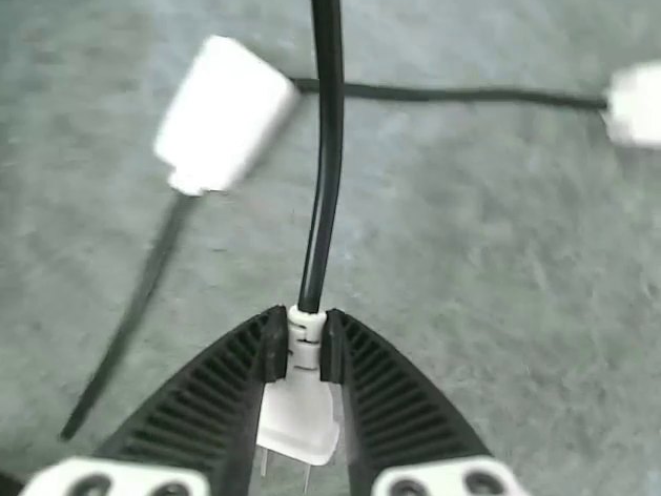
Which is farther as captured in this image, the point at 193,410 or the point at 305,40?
the point at 305,40

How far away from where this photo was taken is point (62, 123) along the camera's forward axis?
0.186 metres

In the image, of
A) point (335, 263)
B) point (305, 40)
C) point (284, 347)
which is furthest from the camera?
point (335, 263)

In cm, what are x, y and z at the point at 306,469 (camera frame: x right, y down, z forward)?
(-1.1, 10.6, 22.7)

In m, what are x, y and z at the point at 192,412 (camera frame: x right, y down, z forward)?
(-0.026, 0.031, 0.090)

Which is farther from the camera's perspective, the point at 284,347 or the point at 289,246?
the point at 289,246

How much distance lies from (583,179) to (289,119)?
128 mm

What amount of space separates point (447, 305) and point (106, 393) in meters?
0.158

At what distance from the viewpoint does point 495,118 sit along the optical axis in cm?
19.5

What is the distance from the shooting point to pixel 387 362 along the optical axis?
107 mm

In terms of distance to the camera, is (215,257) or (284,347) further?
(215,257)

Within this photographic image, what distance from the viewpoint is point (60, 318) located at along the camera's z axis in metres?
0.205

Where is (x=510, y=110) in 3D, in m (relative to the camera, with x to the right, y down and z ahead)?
(0.074, -0.057, 0.195)

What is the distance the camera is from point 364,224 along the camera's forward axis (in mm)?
203

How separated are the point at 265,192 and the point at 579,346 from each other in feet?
0.534

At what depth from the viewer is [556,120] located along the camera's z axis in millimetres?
197

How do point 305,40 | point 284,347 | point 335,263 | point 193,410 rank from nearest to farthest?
point 193,410 < point 284,347 < point 305,40 < point 335,263

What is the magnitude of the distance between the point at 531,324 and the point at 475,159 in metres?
0.082

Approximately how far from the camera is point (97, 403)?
0.705 ft

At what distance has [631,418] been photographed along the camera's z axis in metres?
0.235

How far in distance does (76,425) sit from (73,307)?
0.186ft

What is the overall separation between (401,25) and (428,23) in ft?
0.034

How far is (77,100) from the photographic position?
18.4 centimetres
